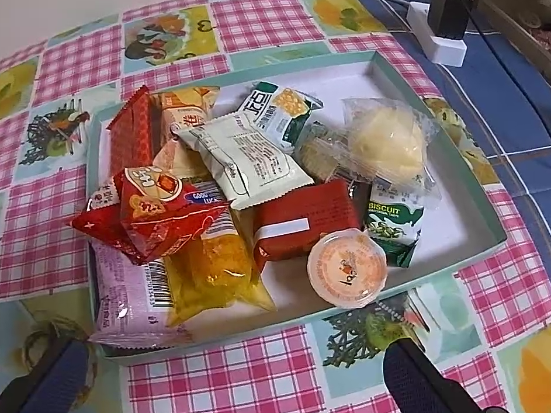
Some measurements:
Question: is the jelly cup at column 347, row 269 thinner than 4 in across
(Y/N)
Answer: Y

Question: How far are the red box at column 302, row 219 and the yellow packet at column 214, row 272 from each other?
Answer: roughly 2.6 in

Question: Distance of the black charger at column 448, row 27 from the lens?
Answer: roughly 12.4 in

